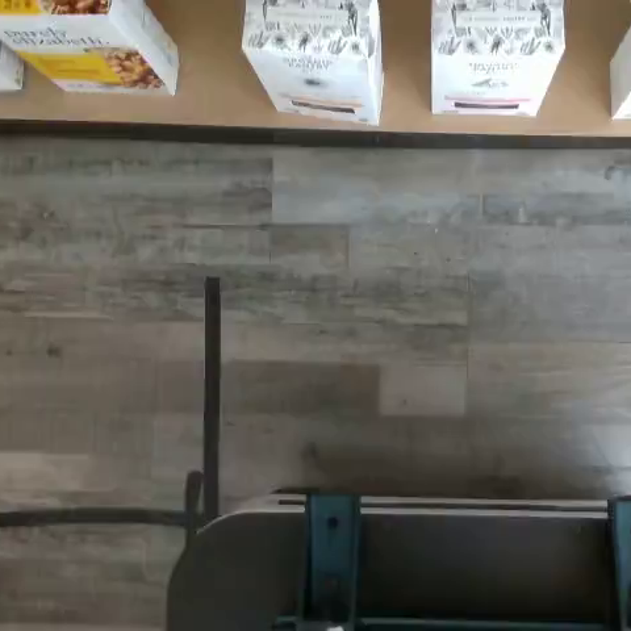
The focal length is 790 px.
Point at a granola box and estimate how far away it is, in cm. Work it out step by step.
Location: (88, 45)
Edges: (11, 47), (176, 47)
Apparent span = 176 − 11 = 165 px
True span ≈ 17.5 cm
Depth = focal length × true span ÷ apparent span = 790 × 17.5 ÷ 165 = 83.8 cm
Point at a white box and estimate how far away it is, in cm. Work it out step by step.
Location: (313, 51)
Edges: (250, 62), (381, 62)
Apparent span = 381 − 250 = 131 px
True span ≈ 12.8 cm
Depth = focal length × true span ÷ apparent span = 790 × 12.8 ÷ 131 = 77.2 cm
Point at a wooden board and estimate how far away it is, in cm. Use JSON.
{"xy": [220, 92], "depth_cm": 92.4}
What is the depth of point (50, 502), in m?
0.975
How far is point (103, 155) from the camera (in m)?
1.001
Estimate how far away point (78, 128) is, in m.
0.968
